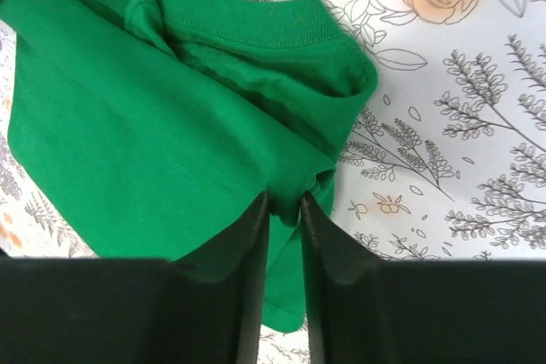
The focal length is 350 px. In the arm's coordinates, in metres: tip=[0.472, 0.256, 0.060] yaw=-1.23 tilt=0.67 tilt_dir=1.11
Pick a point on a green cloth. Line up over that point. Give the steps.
Green cloth: pixel (172, 101)
Where the gripper would land: (284, 197)
Gap right in the picture ≈ -0.064 m
Gap up in the picture ≈ 0.032 m
Picture right, in the arm's axes = (cos(yaw), sin(yaw)) = (cos(-1.23), sin(-1.23)) = (0.334, -0.942)
Picture up, in the arm's axes = (-sin(yaw), cos(yaw)) = (0.942, 0.334)
Move = gap right · picture right + gap up · picture up = -0.064 · (0.334, -0.942) + 0.032 · (0.942, 0.334) = (0.009, 0.071) m
New position = tip + move = (0.472, 0.256) + (0.009, 0.071) = (0.481, 0.327) m
Distance to move = √(0.009² + 0.071²) = 0.072 m
Lined up before moving (within 0.02 m)? 0.072 ≥ 0.02, so no
